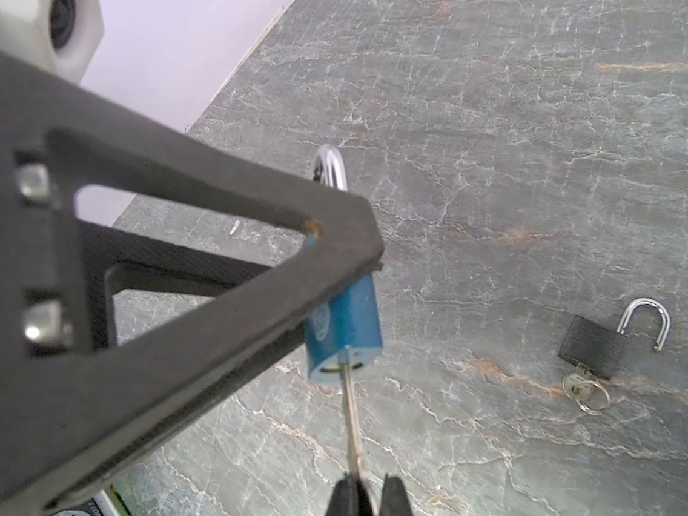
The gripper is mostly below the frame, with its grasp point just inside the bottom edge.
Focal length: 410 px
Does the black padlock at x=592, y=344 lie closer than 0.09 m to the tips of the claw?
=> No.
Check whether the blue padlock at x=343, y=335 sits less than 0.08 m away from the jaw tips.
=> Yes.
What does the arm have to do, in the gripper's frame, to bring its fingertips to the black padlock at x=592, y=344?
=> Right 0.147 m, down 0.069 m and forward 0.147 m.
